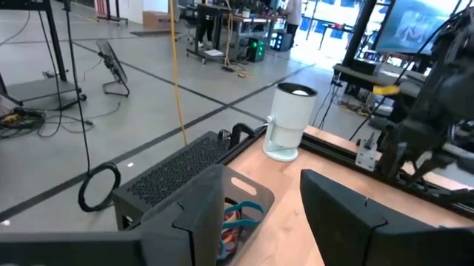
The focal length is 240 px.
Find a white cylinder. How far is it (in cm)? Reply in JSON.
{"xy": [295, 97], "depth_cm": 56.5}
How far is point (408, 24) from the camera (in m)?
1.05
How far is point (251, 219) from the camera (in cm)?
45.5
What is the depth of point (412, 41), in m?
1.11
